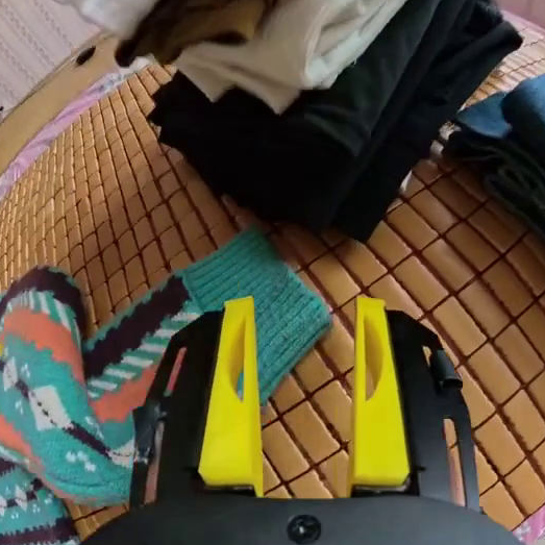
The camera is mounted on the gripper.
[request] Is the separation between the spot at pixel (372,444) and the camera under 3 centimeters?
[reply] No
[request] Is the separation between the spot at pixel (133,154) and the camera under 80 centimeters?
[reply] Yes
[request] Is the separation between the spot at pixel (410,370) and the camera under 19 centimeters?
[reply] Yes
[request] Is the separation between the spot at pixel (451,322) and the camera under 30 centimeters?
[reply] Yes
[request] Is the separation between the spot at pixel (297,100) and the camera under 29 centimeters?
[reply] Yes
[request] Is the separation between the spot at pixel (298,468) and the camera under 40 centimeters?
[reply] Yes
